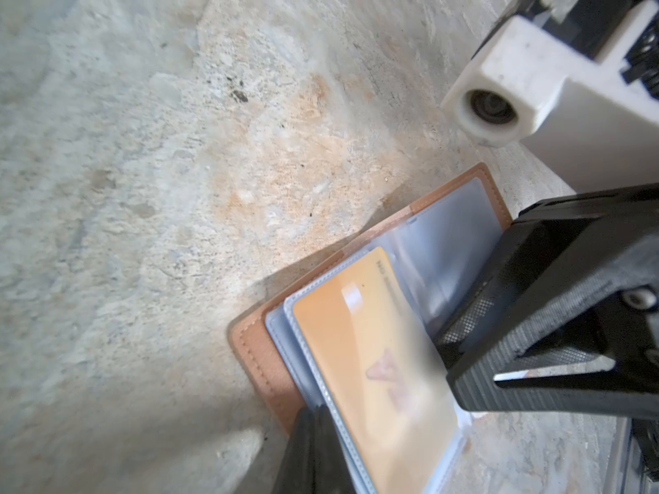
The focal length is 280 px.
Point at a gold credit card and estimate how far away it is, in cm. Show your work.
Location: (372, 348)
Edges: (337, 274), (431, 473)
Size in the image = √((431 − 337)² + (473 − 274)²) = 220 px
Real size ≈ 8.6 cm
Distance = focal length × real size / size in the image = 280 × 8.6 / 220 = 10.9 cm
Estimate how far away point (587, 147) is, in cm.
10.8
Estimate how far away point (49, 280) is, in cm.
7.3
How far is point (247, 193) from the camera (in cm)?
10.7
